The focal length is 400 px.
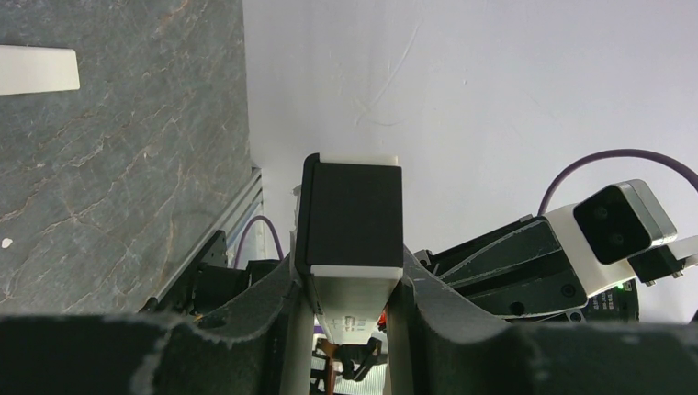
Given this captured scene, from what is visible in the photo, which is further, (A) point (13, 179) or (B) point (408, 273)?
(A) point (13, 179)

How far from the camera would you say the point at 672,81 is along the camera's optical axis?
0.633 m

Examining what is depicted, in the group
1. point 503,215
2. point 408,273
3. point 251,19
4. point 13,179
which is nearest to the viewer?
point 408,273

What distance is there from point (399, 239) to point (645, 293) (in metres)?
0.992

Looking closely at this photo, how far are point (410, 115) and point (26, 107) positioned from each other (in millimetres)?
552

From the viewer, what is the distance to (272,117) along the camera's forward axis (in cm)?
72.3

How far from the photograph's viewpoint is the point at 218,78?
549 millimetres

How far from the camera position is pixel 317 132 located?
0.732 meters

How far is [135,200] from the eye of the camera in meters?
0.390

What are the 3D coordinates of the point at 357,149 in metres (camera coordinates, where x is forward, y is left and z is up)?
(0.739, -0.016, 0.090)

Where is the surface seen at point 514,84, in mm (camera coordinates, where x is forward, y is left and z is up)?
(661, -281, 193)

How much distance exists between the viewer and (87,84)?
0.310 m

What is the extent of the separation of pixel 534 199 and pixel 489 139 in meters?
0.156

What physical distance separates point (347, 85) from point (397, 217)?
2.082ft

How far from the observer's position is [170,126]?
17.24 inches

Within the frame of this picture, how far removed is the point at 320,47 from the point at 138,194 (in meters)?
0.399

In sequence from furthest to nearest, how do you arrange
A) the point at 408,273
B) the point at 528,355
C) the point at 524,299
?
the point at 524,299
the point at 408,273
the point at 528,355

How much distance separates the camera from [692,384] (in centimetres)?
3.1

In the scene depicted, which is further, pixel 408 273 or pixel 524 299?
pixel 524 299

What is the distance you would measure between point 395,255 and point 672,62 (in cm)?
78.0

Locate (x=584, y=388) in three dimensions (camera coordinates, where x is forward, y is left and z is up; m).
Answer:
(0.031, -0.019, -0.015)

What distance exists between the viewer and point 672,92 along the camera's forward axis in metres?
0.641

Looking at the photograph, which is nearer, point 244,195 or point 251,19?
point 251,19
